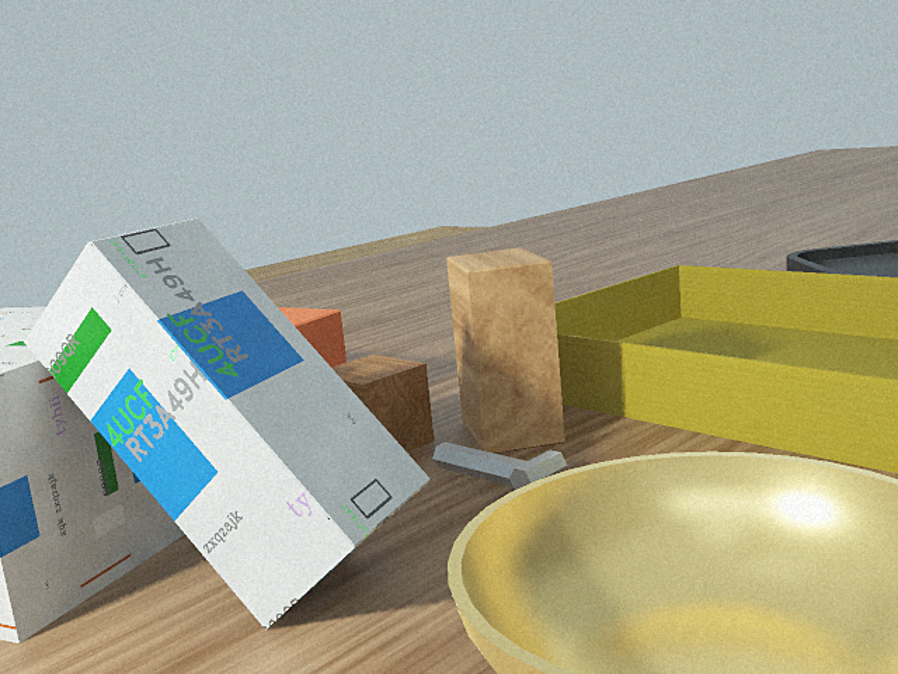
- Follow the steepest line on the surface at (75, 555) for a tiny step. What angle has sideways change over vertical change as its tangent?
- 0°
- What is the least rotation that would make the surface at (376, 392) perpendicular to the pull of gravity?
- 90°
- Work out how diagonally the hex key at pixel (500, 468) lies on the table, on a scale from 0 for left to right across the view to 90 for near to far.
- 44°
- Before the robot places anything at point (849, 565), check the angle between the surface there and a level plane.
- 44°
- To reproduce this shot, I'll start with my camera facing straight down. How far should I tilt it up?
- 77°
